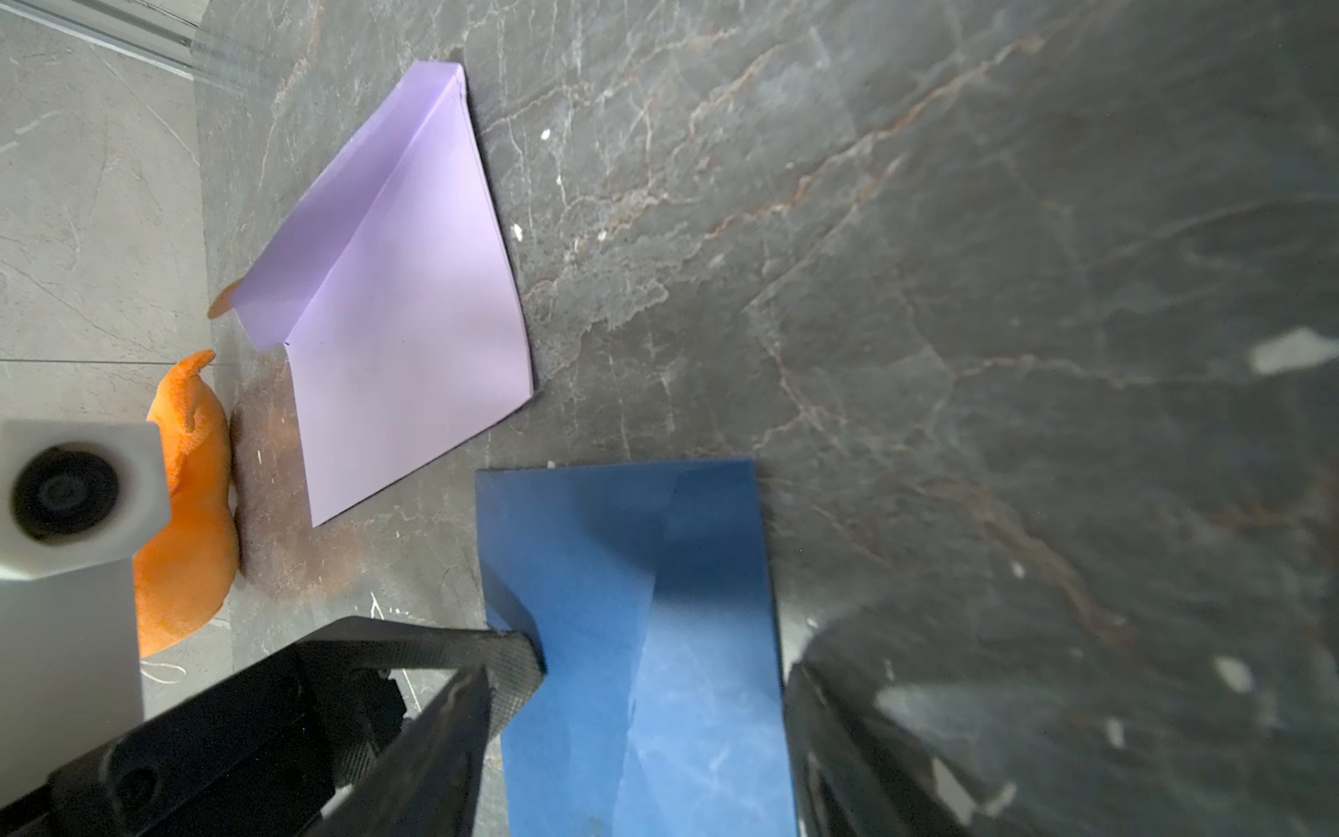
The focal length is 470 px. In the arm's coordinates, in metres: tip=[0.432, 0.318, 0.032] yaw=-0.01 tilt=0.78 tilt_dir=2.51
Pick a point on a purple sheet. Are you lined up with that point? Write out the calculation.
Purple sheet: at (379, 286)
Where the gripper would land if lowered vertically: (694, 651)
Gap right in the picture ≈ -0.162 m
Gap up in the picture ≈ 0.099 m
Picture right, in the arm's axes = (cos(yaw), sin(yaw)) = (cos(-0.01), sin(-0.01)) = (1.000, -0.010)
Picture up, in the arm's axes = (-sin(yaw), cos(yaw)) = (0.010, 1.000)
Move = gap right · picture right + gap up · picture up = -0.162 · (1.000, -0.010) + 0.099 · (0.010, 1.000) = (-0.161, 0.101) m
Goal = tip + move = (0.432, 0.318) + (-0.161, 0.101) = (0.271, 0.419) m
Distance to move = √((-0.161)² + 0.101²) = 0.190 m
Lined up (within 0.02 m)? 0.190 ≥ 0.02, so no
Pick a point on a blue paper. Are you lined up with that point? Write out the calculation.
Blue paper: at (621, 553)
Where the gripper would land if lowered vertically: (694, 651)
Gap right in the picture ≈ -0.023 m
Gap up in the picture ≈ 0.018 m
Picture right, in the arm's axes = (cos(yaw), sin(yaw)) = (cos(-0.01), sin(-0.01)) = (1.000, -0.010)
Picture up, in the arm's axes = (-sin(yaw), cos(yaw)) = (0.010, 1.000)
Move = gap right · picture right + gap up · picture up = -0.023 · (1.000, -0.010) + 0.018 · (0.010, 1.000) = (-0.023, 0.018) m
Goal = tip + move = (0.432, 0.318) + (-0.023, 0.018) = (0.409, 0.336) m
Distance to move = √((-0.023)² + 0.018²) = 0.029 m
Lined up (within 0.02 m)? 0.029 ≥ 0.02, so no
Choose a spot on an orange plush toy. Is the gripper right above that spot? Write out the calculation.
Orange plush toy: at (188, 559)
Where the gripper would land if lowered vertically: (694, 651)
Gap right in the picture ≈ -0.430 m
Gap up in the picture ≈ -0.062 m (as if seen from straight overhead; perspective puts the point's pixel above the landing spot)
Picture right, in the arm's axes = (cos(yaw), sin(yaw)) = (cos(-0.01), sin(-0.01)) = (1.000, -0.010)
Picture up, in the arm's axes = (-sin(yaw), cos(yaw)) = (0.010, 1.000)
Move = gap right · picture right + gap up · picture up = -0.430 · (1.000, -0.010) + (-0.062) · (0.010, 1.000) = (-0.431, -0.058) m
Goal = tip + move = (0.432, 0.318) + (-0.431, -0.058) = (0.001, 0.260) m
Distance to move = √((-0.431)² + (-0.058)²) = 0.435 m
Lined up (within 0.02 m)? 0.435 ≥ 0.02, so no
